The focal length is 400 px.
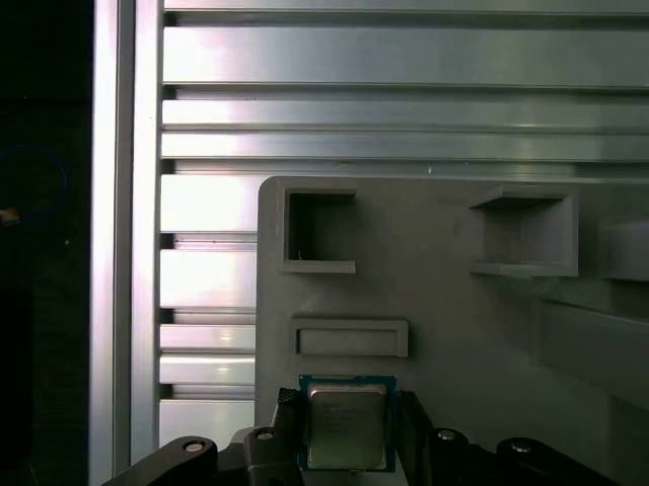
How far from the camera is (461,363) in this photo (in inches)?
8.03

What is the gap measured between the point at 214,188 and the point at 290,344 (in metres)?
0.090

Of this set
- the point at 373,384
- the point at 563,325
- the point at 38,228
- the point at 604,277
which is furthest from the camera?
the point at 38,228

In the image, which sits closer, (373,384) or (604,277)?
(373,384)

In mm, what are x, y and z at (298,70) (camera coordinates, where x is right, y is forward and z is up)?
(-14, 213, 95)

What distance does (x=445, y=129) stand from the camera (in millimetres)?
214

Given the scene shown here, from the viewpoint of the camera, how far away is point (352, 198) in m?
0.186

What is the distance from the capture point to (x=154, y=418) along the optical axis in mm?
212

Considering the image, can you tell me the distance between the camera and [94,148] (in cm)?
21.2

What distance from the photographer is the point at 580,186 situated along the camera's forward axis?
0.207 metres

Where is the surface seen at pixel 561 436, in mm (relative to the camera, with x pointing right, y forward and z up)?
(122, 204, -98)

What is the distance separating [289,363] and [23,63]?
128.4 centimetres

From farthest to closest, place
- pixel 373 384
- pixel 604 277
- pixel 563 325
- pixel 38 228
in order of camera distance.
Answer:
pixel 38 228 → pixel 604 277 → pixel 563 325 → pixel 373 384

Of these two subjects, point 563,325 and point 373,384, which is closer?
point 373,384

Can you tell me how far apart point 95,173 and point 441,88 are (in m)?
0.190

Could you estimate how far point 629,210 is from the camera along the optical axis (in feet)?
0.677

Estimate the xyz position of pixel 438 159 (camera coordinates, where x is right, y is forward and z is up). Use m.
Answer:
(0.061, 0.213, 0.047)

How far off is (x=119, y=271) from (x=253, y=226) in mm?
75

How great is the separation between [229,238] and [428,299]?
0.109 meters

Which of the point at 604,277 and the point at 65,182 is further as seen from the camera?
the point at 65,182

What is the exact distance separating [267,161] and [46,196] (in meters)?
1.114

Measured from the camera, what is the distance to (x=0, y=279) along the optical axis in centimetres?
105.8

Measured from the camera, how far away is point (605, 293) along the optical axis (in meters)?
0.205
